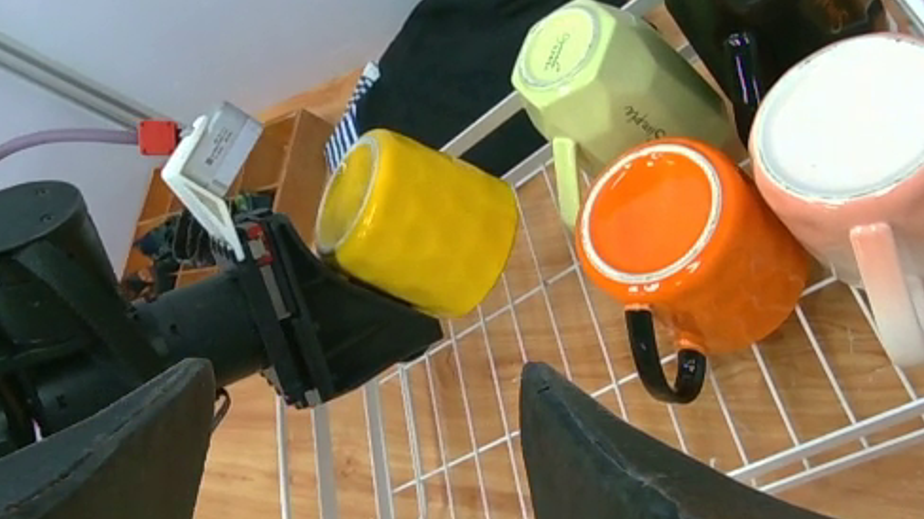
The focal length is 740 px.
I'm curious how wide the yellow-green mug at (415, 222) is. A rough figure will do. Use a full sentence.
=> To grasp the yellow-green mug at (415, 222), the gripper must open about 4 inches.
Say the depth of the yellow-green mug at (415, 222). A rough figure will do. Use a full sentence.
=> Looking through the camera, the yellow-green mug at (415, 222) is about 15 inches away.
